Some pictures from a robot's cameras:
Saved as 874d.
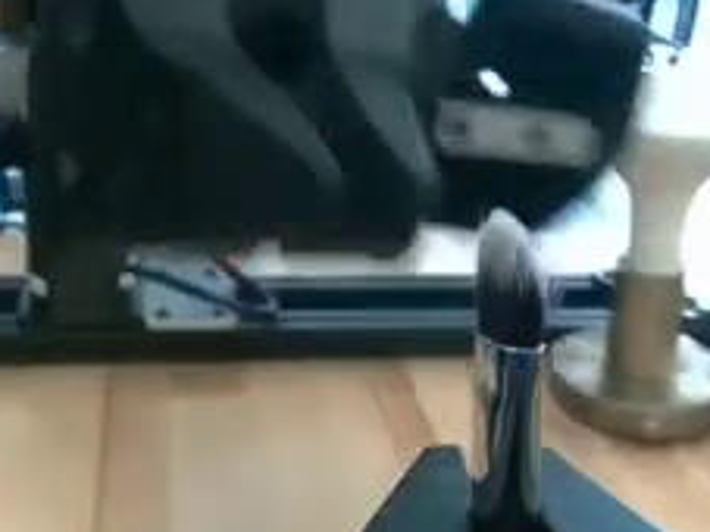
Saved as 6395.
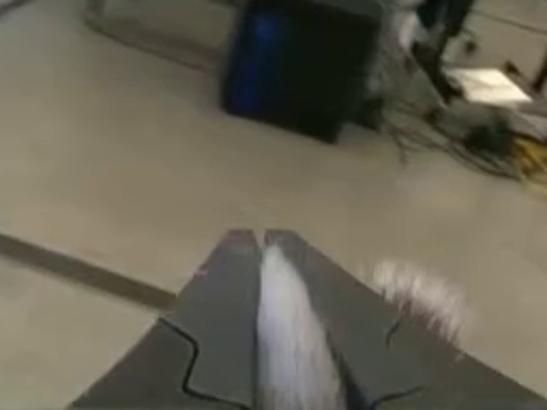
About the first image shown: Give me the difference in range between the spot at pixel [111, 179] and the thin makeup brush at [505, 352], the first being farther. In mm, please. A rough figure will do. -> 87
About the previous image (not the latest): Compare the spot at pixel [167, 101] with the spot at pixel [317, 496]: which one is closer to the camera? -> spot at pixel [167, 101]
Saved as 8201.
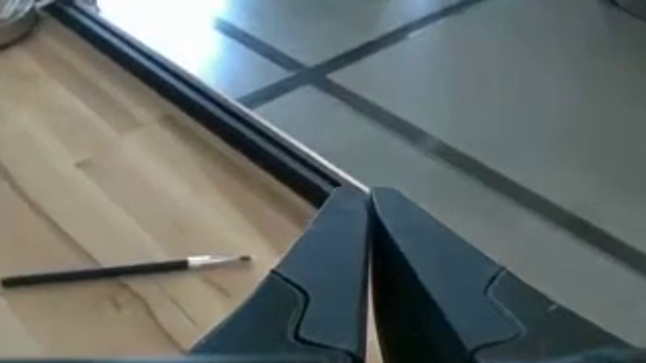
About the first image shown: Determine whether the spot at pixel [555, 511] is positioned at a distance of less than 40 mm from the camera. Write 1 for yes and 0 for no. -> 0
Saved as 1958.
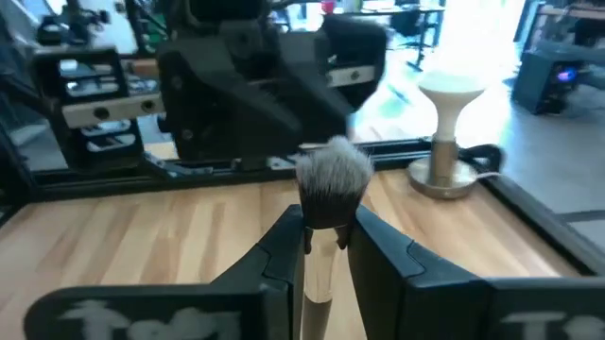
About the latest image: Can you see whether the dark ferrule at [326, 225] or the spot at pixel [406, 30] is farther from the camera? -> spot at pixel [406, 30]
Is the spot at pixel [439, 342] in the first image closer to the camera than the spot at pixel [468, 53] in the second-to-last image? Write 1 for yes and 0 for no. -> 1
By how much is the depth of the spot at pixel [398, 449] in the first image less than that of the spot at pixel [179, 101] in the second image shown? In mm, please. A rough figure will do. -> 1989
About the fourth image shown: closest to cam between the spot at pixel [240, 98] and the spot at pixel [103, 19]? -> spot at pixel [240, 98]
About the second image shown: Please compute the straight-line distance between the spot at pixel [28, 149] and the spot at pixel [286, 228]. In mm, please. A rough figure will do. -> 792
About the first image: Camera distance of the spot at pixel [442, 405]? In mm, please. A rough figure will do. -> 540
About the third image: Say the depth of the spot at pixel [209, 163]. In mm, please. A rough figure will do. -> 467
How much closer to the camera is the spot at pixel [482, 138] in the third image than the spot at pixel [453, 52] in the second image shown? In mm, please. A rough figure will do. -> 1493
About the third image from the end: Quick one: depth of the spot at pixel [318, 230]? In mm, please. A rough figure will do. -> 2078
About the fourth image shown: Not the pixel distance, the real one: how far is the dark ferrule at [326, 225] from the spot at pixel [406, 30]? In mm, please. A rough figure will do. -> 4685
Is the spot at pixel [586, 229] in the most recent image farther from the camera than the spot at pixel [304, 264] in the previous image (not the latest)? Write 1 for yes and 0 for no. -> 1
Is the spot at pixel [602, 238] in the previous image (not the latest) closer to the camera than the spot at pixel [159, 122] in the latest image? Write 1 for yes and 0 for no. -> 0
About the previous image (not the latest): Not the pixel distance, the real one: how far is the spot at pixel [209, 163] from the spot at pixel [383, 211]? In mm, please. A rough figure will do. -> 383
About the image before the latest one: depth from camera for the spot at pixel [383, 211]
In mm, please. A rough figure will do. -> 95
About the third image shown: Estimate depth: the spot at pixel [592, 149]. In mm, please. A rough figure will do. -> 1933
